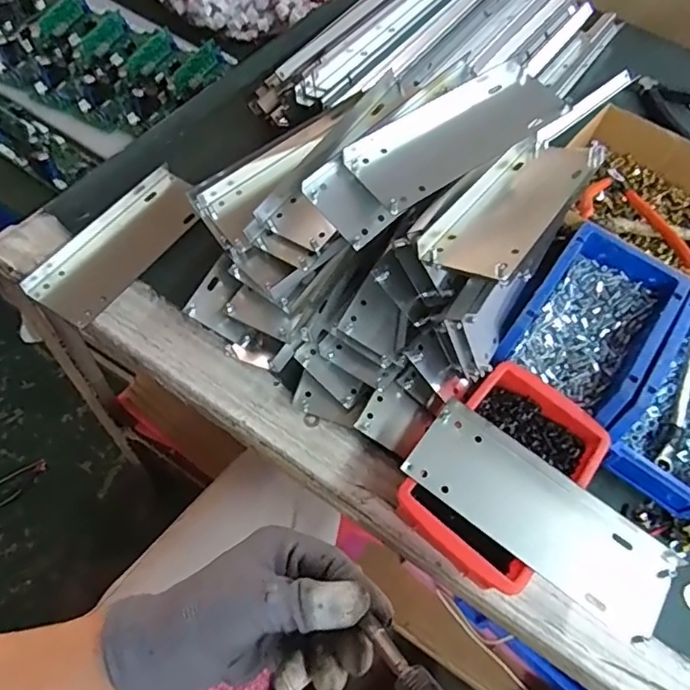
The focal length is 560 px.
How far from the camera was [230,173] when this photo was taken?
461mm

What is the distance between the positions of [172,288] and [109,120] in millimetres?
293

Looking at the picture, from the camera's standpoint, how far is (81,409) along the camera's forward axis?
1.207 m

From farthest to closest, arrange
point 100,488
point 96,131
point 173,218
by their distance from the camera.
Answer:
point 100,488 → point 96,131 → point 173,218

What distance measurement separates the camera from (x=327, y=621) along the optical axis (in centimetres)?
29.0

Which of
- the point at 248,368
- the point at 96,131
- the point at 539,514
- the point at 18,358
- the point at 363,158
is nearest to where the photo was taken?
the point at 539,514

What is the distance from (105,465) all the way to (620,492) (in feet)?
3.348

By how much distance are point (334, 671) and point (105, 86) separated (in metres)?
0.680

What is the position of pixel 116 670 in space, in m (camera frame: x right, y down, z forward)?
(-0.120, 0.170, 0.291)

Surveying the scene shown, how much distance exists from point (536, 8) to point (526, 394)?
50.4 centimetres

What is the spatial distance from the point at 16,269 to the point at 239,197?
0.205m

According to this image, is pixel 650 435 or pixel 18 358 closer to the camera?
pixel 650 435

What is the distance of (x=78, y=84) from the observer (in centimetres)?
67.1

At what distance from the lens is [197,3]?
0.707 metres

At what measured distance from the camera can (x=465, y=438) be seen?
39.4 centimetres

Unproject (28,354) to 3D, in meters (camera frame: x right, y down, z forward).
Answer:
(-0.712, 0.021, 1.251)

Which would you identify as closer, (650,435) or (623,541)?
(623,541)

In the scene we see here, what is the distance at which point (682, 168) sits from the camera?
576 millimetres

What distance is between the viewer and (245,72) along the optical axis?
636mm

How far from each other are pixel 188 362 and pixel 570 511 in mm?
308

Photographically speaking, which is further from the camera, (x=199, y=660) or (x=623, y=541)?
(x=623, y=541)

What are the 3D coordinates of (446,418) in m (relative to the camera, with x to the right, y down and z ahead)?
(0.073, 0.053, 0.399)

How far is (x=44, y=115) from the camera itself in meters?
0.658
